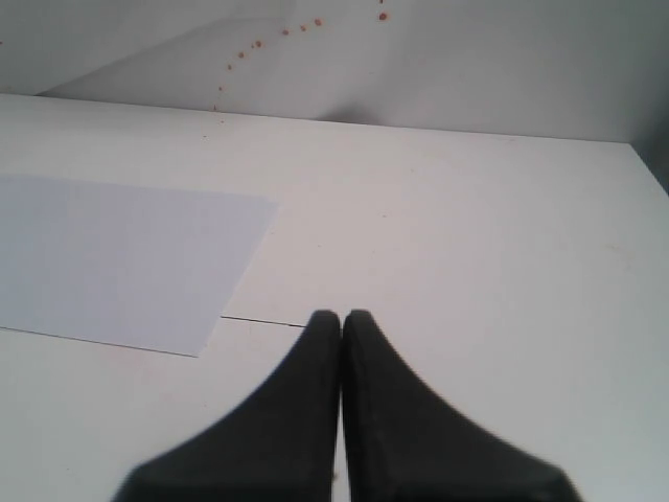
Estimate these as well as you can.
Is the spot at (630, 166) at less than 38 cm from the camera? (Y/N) N.
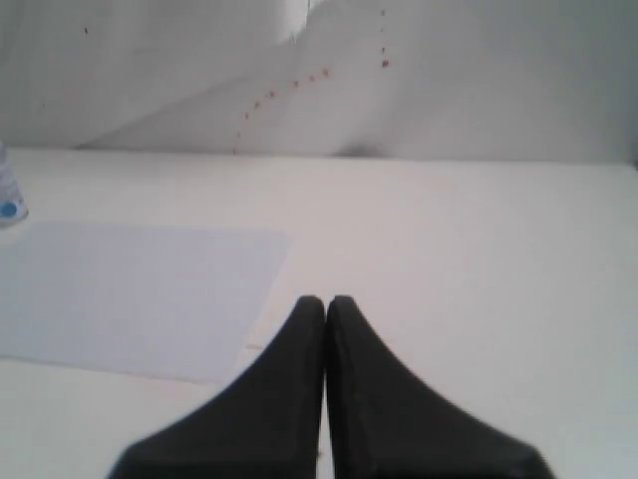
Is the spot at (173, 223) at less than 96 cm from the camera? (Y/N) Y.
